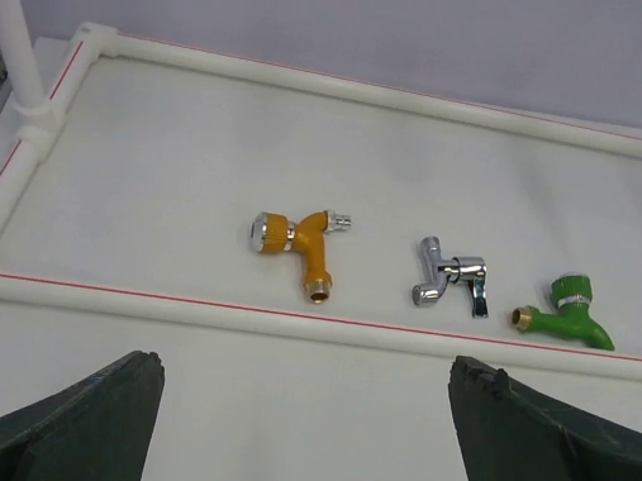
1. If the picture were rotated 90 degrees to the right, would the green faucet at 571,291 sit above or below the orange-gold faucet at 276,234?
below
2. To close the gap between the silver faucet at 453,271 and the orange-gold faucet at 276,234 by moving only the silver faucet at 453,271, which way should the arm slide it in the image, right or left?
left
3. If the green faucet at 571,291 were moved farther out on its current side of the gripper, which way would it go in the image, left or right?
right
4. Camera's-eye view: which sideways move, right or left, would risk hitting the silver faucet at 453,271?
right
